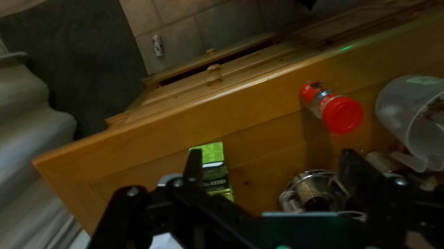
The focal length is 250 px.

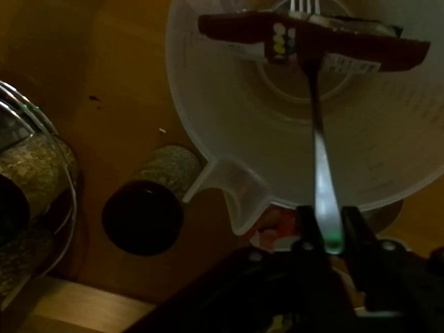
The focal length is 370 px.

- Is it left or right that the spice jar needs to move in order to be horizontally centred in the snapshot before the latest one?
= left
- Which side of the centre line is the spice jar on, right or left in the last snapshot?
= left
